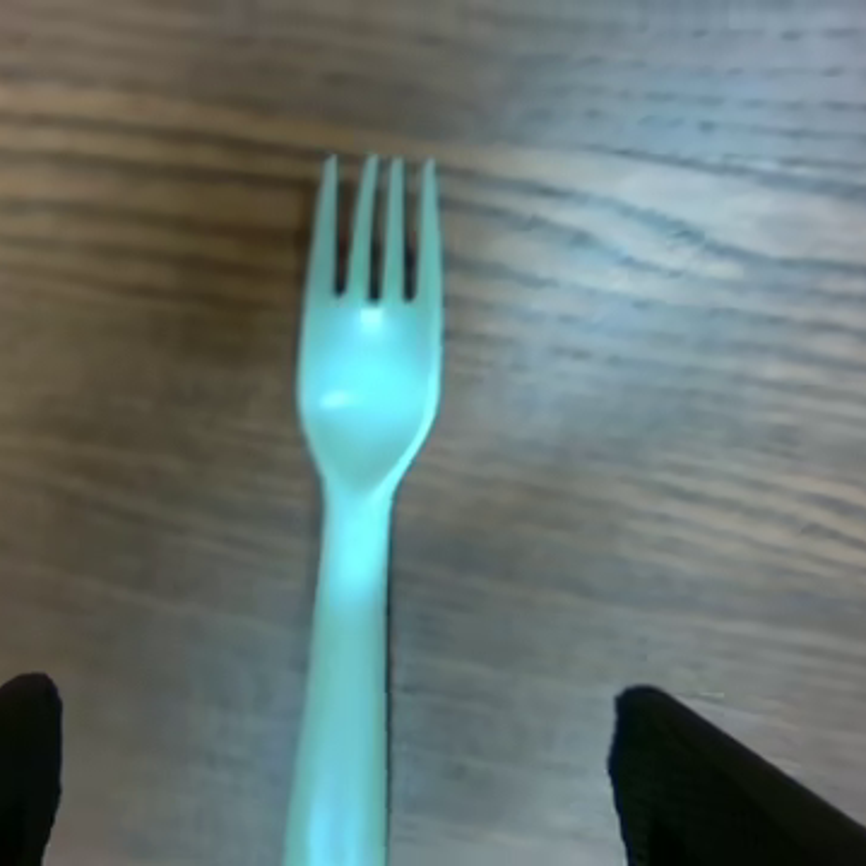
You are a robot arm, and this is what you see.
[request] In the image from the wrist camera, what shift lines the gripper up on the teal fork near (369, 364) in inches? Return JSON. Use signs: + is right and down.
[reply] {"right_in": 0.2, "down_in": -0.9}
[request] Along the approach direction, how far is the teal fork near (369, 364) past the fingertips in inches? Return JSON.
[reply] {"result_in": 2.2}
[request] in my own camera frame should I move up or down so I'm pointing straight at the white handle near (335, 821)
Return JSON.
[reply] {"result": "down"}
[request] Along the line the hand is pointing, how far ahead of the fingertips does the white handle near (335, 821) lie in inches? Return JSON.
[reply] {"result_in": 1.4}
